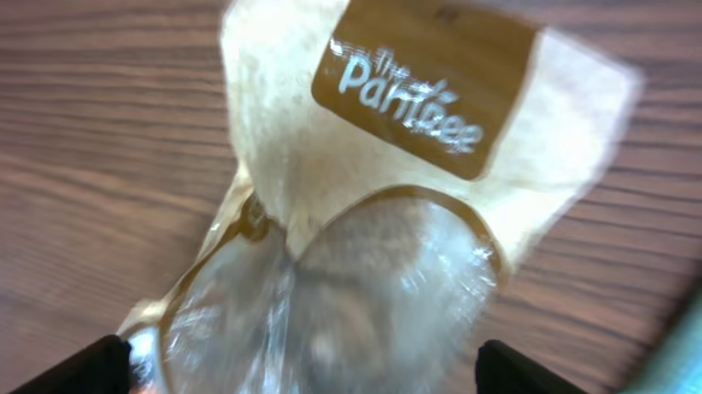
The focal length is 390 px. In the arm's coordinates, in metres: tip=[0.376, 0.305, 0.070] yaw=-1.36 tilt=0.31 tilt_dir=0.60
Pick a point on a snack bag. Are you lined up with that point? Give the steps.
Snack bag: pixel (428, 116)
Spot straight below the gripper: (329, 291)
Gap right in the picture ~ 0.033 m
Gap up in the picture ~ 0.063 m
Picture right, in the arm's axes = (cos(yaw), sin(yaw)) = (cos(-1.36), sin(-1.36)) = (0.209, -0.978)
Picture up, in the arm's axes = (-sin(yaw), cos(yaw)) = (0.978, 0.209)
Move = gap right * picture right + gap up * picture up = 0.033 * (0.209, -0.978) + 0.063 * (0.978, 0.209) = (0.069, -0.019) m
Target = tip + move = (0.376, 0.305) + (0.069, -0.019) = (0.445, 0.286) m
Distance to move = sqrt(0.069**2 + (-0.019)**2) = 0.072 m
Lined up (within 0.02 m)? 0.072 >= 0.02, so no
